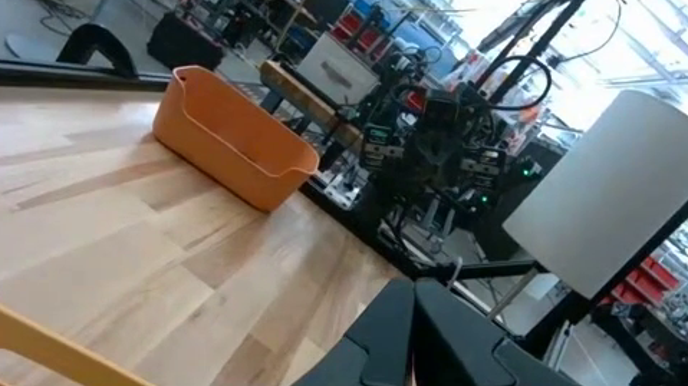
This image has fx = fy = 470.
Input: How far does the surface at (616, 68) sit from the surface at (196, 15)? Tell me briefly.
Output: About 424.4 cm, straight-line.
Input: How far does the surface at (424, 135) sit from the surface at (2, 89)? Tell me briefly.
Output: About 44.6 cm, straight-line.
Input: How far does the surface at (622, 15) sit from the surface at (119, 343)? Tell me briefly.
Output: About 512.2 cm, straight-line.
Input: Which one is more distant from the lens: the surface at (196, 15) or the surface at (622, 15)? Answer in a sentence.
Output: The farther one is the surface at (196, 15).
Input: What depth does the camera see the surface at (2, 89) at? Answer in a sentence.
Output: I'd estimate 44.8 cm.
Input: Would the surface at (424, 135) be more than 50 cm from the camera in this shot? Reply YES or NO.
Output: YES
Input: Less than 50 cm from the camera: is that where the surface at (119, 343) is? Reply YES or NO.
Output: YES
